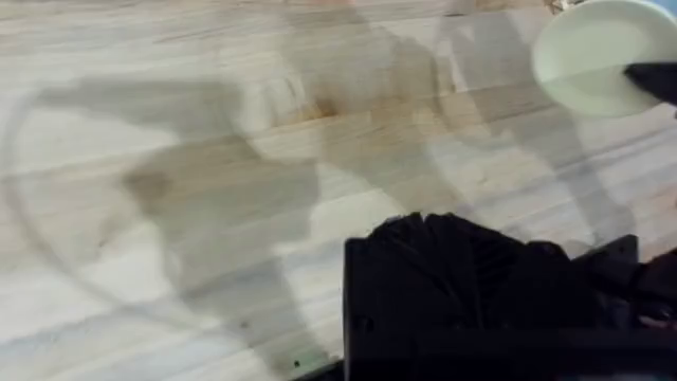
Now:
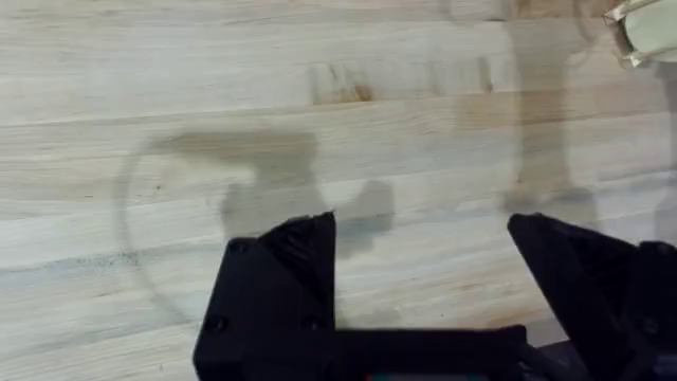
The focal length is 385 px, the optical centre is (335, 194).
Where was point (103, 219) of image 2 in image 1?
[37, 293]
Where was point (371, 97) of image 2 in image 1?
[335, 112]
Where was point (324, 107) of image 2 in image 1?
[284, 128]
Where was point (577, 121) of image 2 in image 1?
[533, 113]
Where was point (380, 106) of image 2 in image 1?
[345, 120]
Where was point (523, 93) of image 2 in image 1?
[485, 90]
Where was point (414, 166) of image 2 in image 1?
[384, 180]
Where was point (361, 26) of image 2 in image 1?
[317, 33]
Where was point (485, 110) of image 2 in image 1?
[449, 112]
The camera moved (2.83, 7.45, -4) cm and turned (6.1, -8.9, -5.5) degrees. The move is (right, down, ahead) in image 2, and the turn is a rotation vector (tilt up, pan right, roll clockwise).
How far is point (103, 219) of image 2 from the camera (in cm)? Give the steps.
Same point in image 1: (37, 293)
Lens distortion: small
With the camera's turn undone = (37, 293) rotated by (-6.1, 8.9, 5.5) degrees = (107, 301)
Parallax in y = 301 − 219 = 82 px
Pixels from centre = 301 − 194 = 107 px
Depth = (focal length × move down − pixels from centre × move ahead) ÷ parallax = (385 × 7.45 − 107 × (-4)) ÷ 82 = (2868.25 − (-428)) ÷ 82 = 3296.25 ÷ 82 = 40.2 cm
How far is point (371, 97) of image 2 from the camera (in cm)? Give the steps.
Same point in image 1: (335, 112)
Lens distortion: small
With the camera's turn undone = (335, 112) rotated by (-6.1, 8.9, 5.5) degrees = (401, 157)
Parallax in y = 157 − 97 = 60 px
Pixels from centre = 157 − 194 = -37 px
Depth = (focal length × move down − pixels from centre × move ahead) ÷ parallax = (385 × 7.45 − (-37) × (-4)) ÷ 60 = (2868.25 − 148) ÷ 60 = 2720.25 ÷ 60 = 45.3 cm
